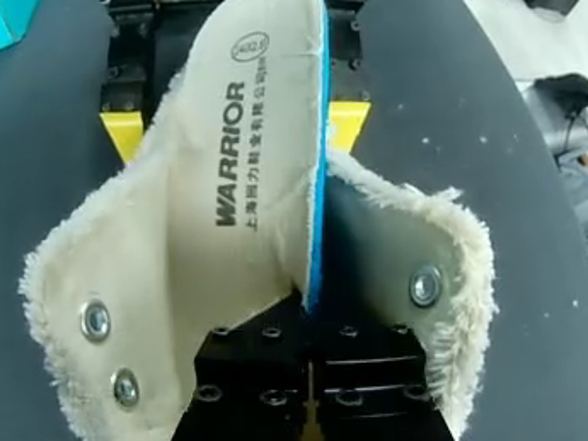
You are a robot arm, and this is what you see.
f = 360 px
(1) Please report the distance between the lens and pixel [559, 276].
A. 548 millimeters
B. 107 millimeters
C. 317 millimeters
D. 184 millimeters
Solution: D.
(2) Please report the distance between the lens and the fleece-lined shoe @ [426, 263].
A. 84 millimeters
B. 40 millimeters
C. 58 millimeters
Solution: A.
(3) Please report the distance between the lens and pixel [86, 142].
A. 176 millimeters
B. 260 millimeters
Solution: A.
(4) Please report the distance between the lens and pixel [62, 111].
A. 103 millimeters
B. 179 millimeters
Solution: B.
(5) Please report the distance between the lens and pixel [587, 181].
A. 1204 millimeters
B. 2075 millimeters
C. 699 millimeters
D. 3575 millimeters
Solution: C.
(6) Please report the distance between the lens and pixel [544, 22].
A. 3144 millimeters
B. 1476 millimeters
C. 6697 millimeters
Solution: B.
